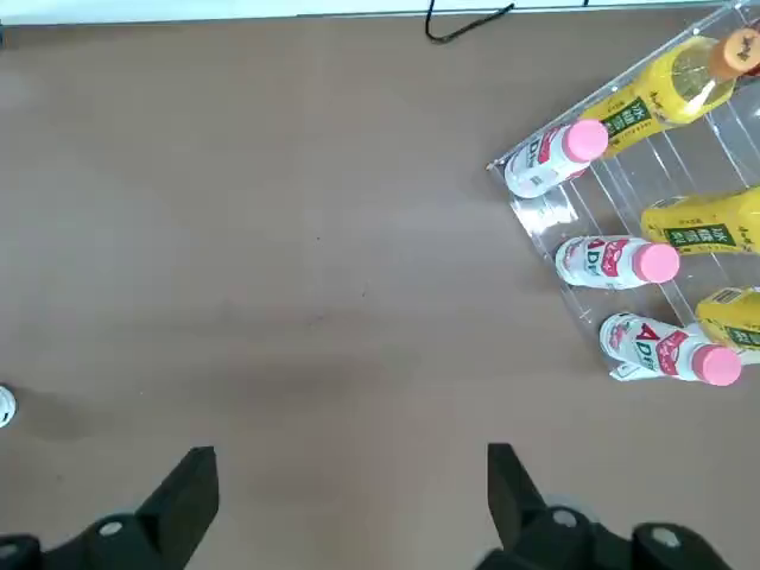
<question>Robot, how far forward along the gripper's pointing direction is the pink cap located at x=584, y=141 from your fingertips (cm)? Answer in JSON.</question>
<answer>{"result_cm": 30.3}</answer>
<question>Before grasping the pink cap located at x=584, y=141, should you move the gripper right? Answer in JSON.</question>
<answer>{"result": true}</answer>
